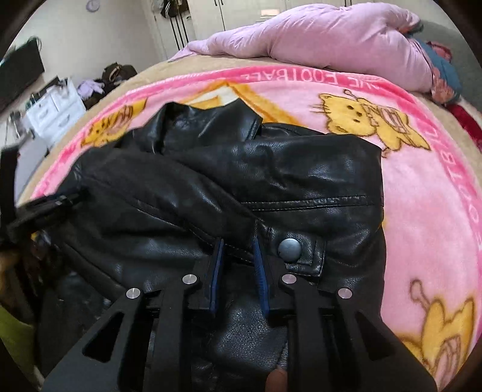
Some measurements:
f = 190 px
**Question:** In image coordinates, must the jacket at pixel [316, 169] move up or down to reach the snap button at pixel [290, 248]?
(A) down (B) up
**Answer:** (A)

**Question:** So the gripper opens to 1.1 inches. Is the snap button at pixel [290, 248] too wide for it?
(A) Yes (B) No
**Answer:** (B)

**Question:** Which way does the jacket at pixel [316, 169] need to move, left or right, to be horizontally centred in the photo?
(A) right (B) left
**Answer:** (B)

